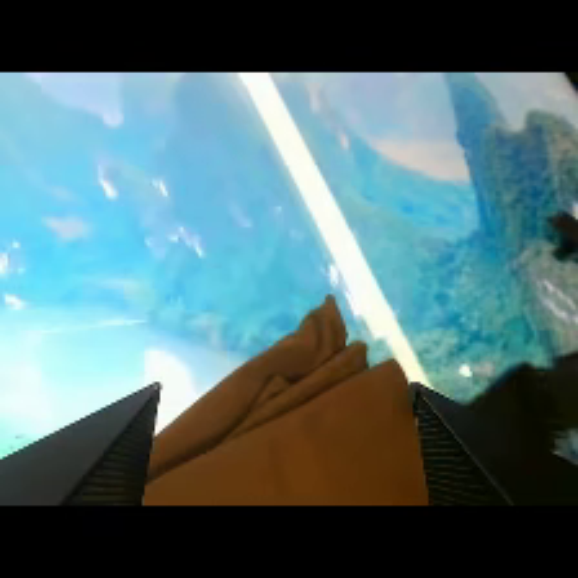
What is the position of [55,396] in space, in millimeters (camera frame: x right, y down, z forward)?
(-133, 60, 385)

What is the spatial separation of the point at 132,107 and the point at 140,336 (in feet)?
0.673

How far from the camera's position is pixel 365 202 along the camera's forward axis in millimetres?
574

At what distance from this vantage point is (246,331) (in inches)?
18.18

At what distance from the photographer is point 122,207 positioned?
0.465 m

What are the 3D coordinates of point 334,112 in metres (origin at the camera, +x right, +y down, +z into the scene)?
(0.064, -0.185, 0.613)

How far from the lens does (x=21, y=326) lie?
0.394m

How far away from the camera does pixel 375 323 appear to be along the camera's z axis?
0.510 m

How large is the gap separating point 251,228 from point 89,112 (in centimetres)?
15.7

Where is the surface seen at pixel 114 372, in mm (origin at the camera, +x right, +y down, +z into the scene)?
(-102, 49, 408)

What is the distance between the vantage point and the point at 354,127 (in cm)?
61.5

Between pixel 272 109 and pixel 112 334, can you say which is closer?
pixel 112 334

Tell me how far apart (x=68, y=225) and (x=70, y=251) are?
0.020 metres

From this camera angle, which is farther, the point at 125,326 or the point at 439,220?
the point at 439,220

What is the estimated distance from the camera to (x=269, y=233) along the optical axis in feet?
1.681

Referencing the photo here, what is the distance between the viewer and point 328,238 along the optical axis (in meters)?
0.536

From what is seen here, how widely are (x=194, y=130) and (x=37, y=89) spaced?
12.8cm

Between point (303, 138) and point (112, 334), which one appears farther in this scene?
point (303, 138)

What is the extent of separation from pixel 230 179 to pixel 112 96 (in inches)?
4.61

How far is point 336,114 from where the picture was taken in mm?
614

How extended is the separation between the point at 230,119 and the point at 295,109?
0.244 feet
